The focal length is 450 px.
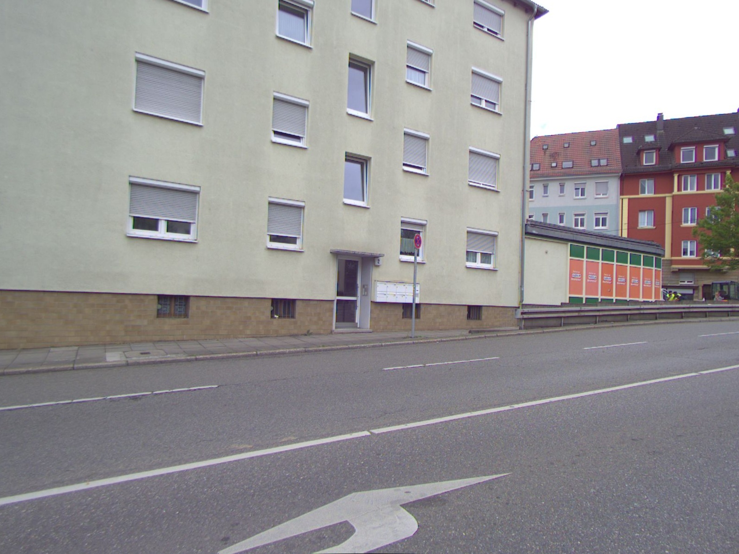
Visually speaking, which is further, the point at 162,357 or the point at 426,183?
the point at 426,183

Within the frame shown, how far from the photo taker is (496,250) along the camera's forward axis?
17559 millimetres

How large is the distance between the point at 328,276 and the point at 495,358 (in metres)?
6.11

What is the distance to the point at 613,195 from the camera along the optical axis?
50.7 metres

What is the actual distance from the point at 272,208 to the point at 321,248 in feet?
5.87

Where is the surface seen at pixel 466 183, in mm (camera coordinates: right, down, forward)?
(3550, -3314, 16734)

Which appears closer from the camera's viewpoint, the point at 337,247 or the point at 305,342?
the point at 305,342

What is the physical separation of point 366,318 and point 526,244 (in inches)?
318

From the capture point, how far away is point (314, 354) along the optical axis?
9.82m

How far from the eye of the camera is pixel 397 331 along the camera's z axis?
548 inches

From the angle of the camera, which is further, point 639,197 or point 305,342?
point 639,197

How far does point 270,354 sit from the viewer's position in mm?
9871

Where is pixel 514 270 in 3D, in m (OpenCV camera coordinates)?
(5.74, -0.25, 18.06)

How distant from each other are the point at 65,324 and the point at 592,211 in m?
53.0

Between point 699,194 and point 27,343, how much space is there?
185 ft

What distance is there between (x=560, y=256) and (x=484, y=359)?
12.5 m

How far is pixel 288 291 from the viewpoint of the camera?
1304 centimetres

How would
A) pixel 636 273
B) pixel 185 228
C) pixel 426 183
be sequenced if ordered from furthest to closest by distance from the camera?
pixel 636 273 > pixel 426 183 > pixel 185 228

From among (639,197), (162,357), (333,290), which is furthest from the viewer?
(639,197)

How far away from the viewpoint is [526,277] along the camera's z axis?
1852 centimetres

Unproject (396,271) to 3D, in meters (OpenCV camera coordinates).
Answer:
(0.88, -0.19, 15.07)

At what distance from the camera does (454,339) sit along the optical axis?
12771 mm

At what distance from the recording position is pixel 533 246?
18.7 metres
